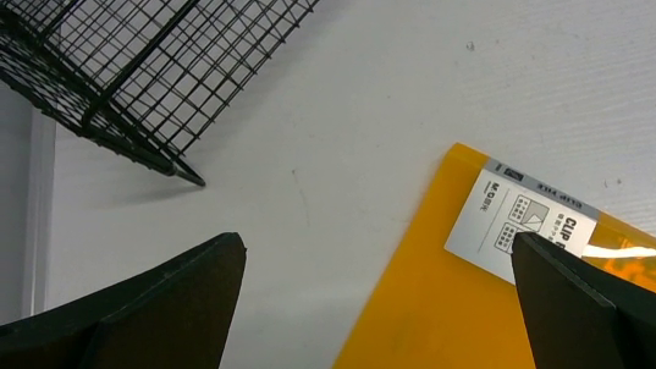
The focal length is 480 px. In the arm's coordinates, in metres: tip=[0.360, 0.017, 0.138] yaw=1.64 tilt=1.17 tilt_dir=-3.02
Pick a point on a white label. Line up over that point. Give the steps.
White label: pixel (508, 202)
Where the gripper would land: (417, 282)
Offset right in the picture: about 0.055 m
Offset up in the picture: about 0.042 m
Picture right, in the arm's axes = (cos(yaw), sin(yaw)) = (cos(1.64), sin(1.64)) = (-0.069, 0.998)
Picture up, in the arm's axes = (-sin(yaw), cos(yaw)) = (-0.998, -0.069)
Move = offset right * picture right + offset up * picture up = 0.055 * (-0.069, 0.998) + 0.042 * (-0.998, -0.069) = (-0.046, 0.052) m
Goal = tip + move = (0.360, 0.017) + (-0.046, 0.052) = (0.314, 0.069) m
Distance to move = sqrt((-0.046)^2 + 0.052^2) = 0.069 m
Lined up before the move (within 0.02 m)? 0.069 >= 0.02, so no
